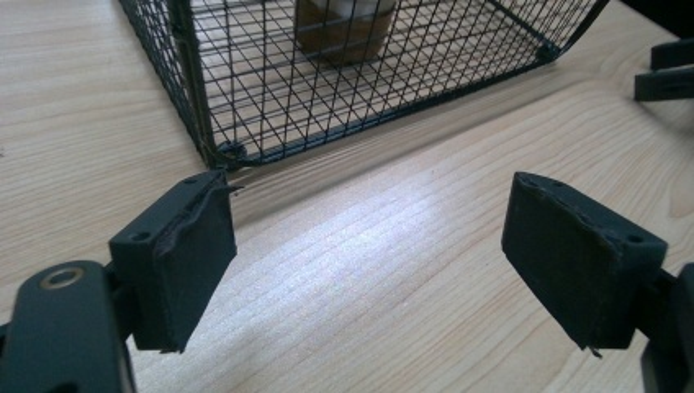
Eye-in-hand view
Quick one: how much further out is pixel [668, 126] than pixel [233, 364]? 15.8 cm
Tell me the distance between the camera and pixel [382, 338]. 15.4 cm
Please report the distance between the lens and pixel [567, 81]. 30.6 cm
In this picture, how far from the camera is pixel [401, 325]? 15.9 cm
what is distance of pixel [640, 210] to the camera 23.2 cm
